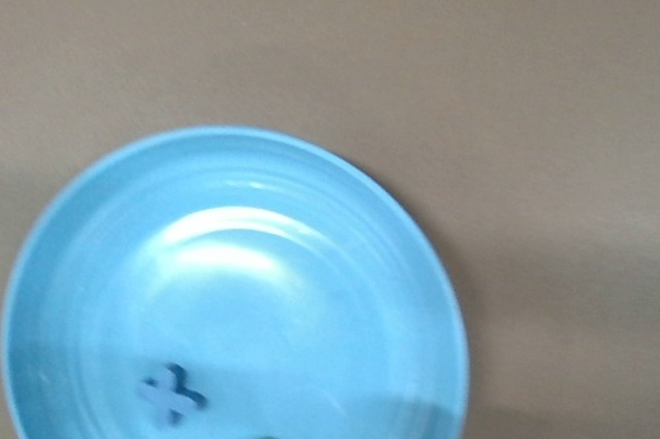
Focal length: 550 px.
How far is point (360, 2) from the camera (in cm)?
22.5
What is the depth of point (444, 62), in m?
0.225
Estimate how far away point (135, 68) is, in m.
0.239
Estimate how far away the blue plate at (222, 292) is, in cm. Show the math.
Physical size: about 19.5 cm
Opposite edges: (2, 354), (457, 303)
Apparent size = sqrt((457 - 2)^2 + (354 - 303)^2) = 458 px
Depth = focal length * physical size / apparent size = 550 * 19.5 / 458 = 23.4 cm
